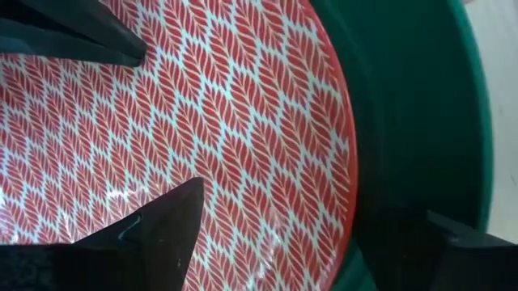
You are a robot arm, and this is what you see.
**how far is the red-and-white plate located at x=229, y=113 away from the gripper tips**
3.9 centimetres.

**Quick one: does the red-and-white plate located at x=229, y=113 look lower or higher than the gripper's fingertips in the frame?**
Higher.

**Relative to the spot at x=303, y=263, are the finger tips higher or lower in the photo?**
Higher.

